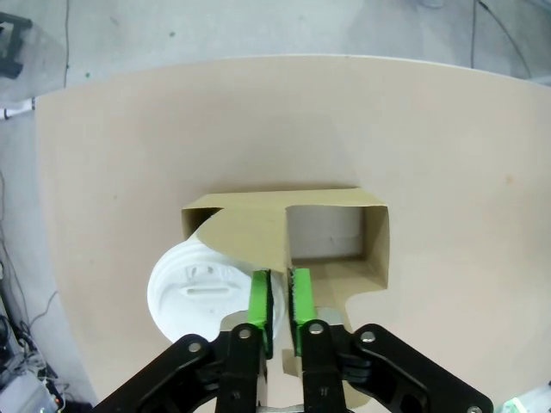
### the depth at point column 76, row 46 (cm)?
107.4 cm

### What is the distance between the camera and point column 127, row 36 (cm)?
106.2 cm

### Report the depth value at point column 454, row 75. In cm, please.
32.5 cm

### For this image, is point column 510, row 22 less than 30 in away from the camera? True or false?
False

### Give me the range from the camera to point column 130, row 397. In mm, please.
74 mm

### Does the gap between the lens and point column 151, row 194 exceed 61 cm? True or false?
False

